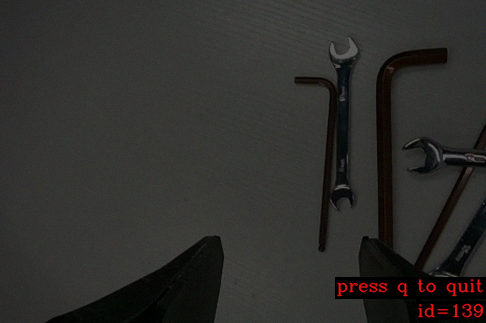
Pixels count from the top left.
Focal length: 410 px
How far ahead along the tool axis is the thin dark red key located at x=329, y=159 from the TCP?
0.128 m
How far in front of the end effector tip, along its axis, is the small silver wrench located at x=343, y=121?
0.143 m
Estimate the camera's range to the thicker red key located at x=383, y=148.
0.280 m
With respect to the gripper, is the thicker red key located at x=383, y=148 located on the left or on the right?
right
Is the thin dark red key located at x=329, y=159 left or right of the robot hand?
right
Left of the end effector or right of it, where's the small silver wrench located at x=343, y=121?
right
